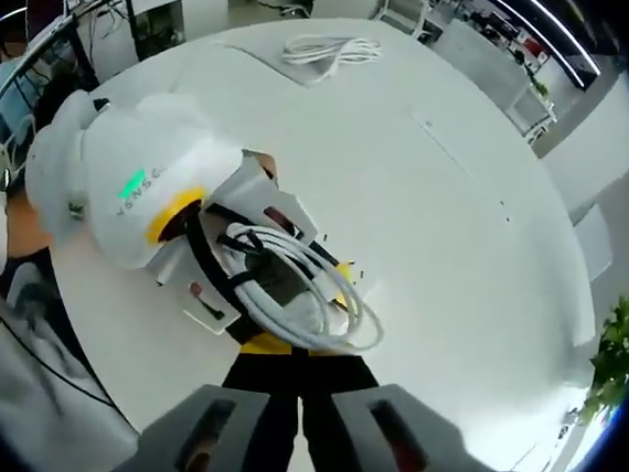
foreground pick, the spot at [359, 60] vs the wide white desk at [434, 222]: The wide white desk at [434, 222]
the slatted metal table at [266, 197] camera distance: Not found
